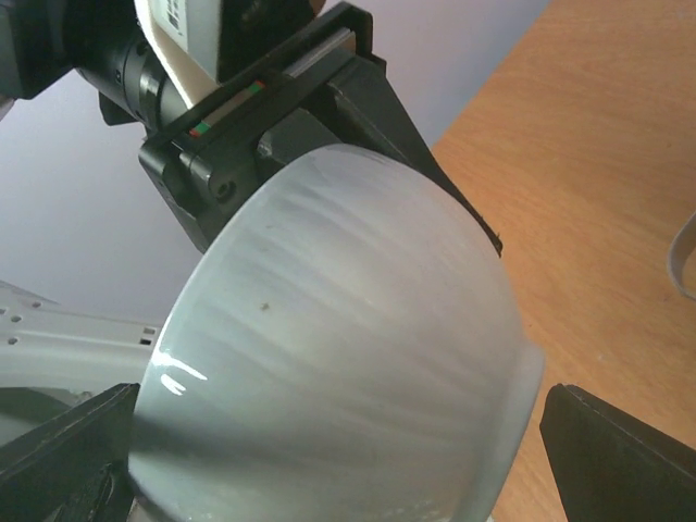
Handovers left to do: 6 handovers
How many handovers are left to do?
There are 6 handovers left to do.
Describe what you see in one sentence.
A shiny, pale rounded object fills the middle of the view, with a black mechanical gripper against its top edge, dark jaws on either side, and a brown wood-look surface to the right.
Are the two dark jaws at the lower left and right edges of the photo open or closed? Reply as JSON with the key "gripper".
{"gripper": "open"}
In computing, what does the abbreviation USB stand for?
Universal Serial Bus
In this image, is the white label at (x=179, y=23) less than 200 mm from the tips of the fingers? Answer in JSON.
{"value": true}
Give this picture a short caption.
Glossy pale object between robot grippers
